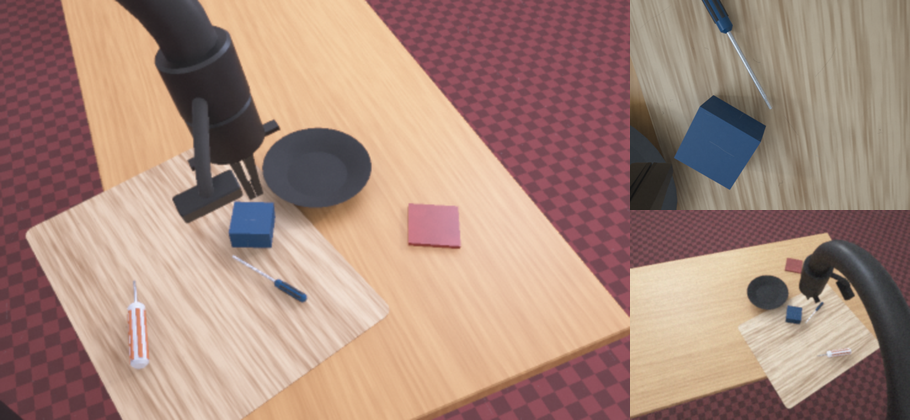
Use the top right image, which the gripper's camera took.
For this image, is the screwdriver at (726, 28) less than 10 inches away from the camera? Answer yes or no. Yes
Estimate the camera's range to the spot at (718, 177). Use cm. 19.6 centimeters
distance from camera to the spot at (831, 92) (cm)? 19.5 centimeters
